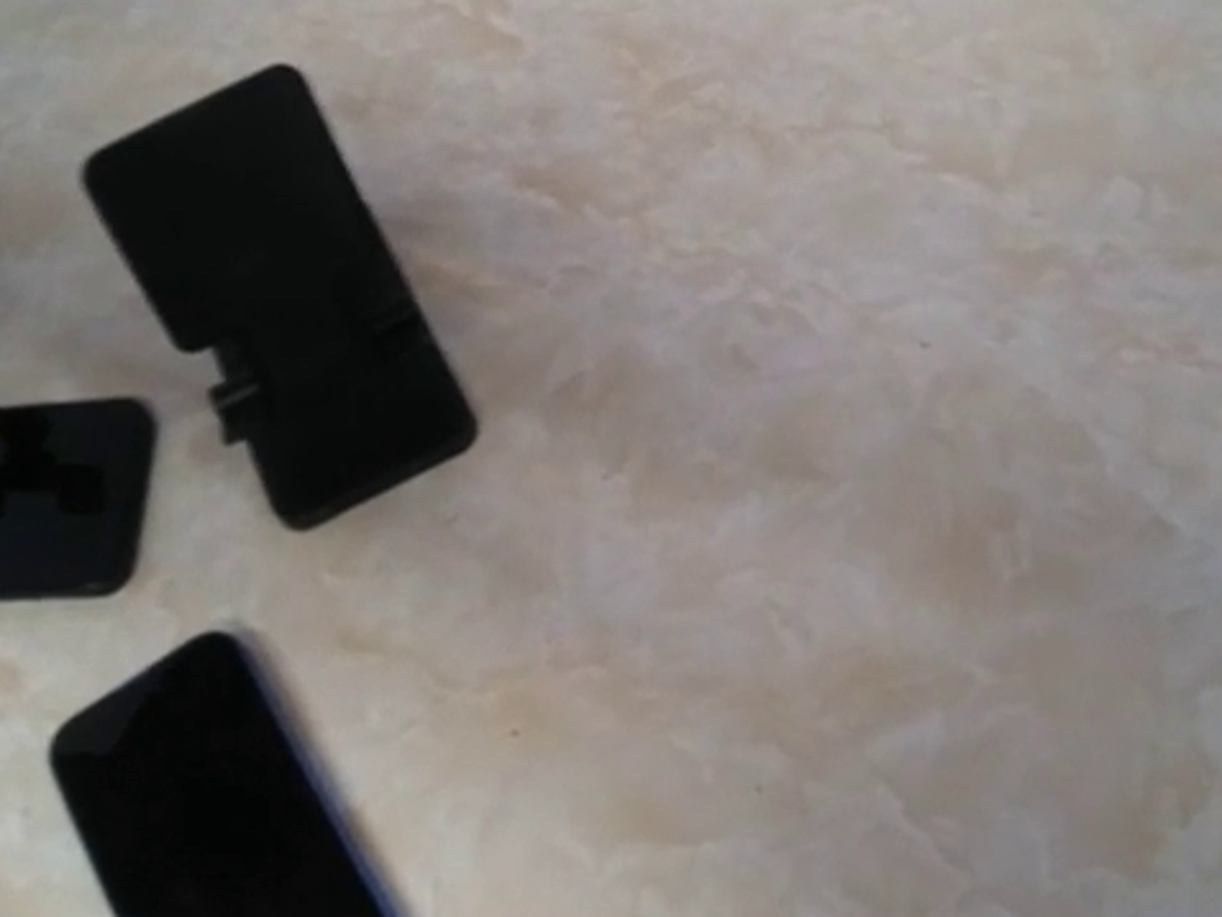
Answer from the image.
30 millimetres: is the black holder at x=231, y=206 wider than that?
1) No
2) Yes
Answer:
2) Yes
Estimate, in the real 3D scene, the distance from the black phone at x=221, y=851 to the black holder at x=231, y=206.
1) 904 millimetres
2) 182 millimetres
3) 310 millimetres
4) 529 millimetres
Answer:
2) 182 millimetres
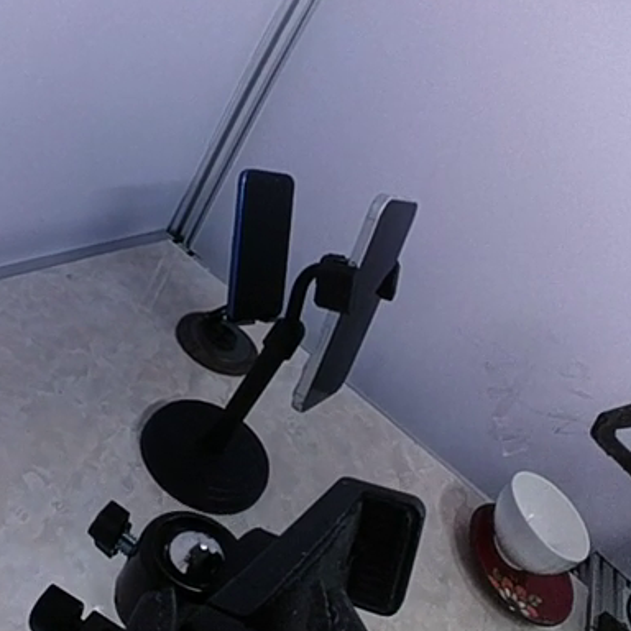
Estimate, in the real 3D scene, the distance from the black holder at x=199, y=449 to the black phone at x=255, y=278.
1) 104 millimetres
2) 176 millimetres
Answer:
2) 176 millimetres
